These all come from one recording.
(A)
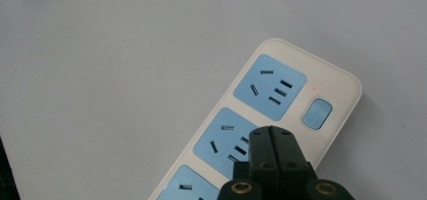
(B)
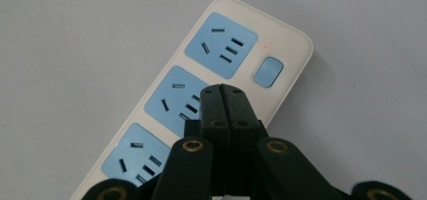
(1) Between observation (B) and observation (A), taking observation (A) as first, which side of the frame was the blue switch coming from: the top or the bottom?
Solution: The bottom
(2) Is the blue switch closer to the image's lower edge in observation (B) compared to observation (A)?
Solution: No
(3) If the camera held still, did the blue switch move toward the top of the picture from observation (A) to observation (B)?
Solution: Yes
